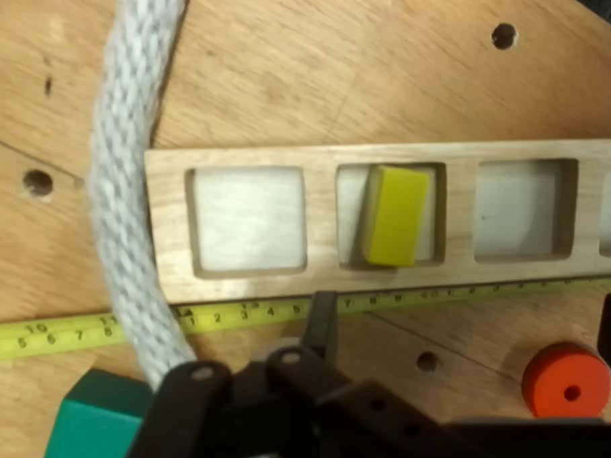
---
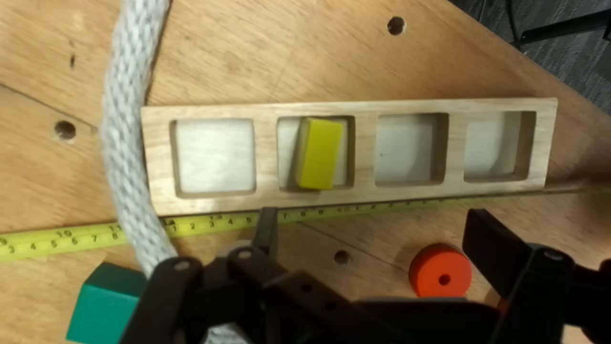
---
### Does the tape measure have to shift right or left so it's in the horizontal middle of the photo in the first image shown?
Right.

